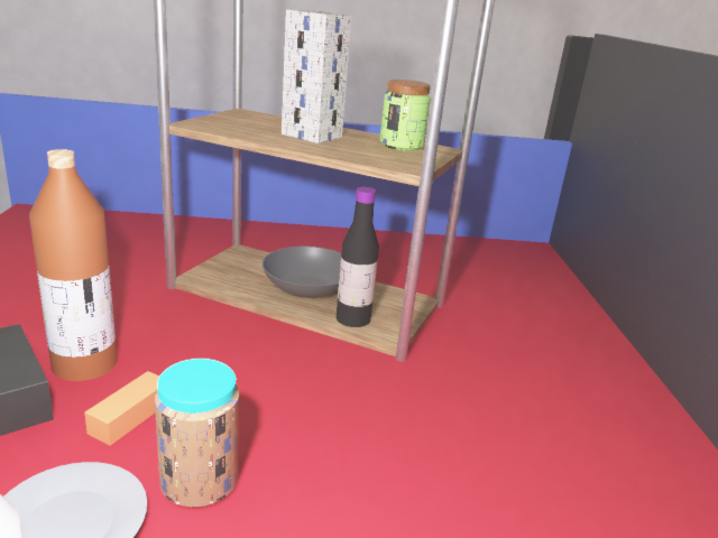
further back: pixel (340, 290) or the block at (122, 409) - pixel (340, 290)
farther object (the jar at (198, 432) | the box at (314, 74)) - the box
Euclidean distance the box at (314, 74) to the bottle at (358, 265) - 302 millimeters
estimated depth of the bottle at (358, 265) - 975 millimeters
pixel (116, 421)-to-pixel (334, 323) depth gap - 292 millimeters
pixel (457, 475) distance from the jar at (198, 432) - 323 millimeters
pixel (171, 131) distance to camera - 999 millimeters
